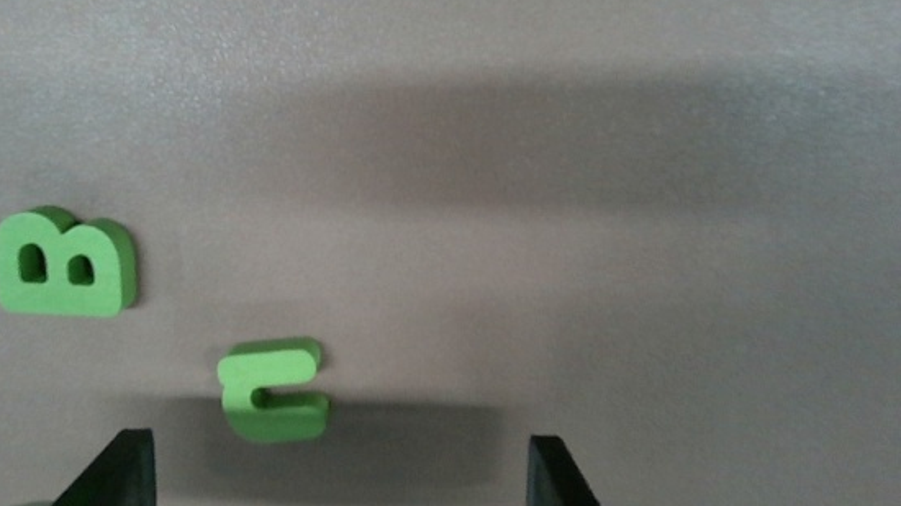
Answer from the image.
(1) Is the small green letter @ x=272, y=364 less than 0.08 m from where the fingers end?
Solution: yes
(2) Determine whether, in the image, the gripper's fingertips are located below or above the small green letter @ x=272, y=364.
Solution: below
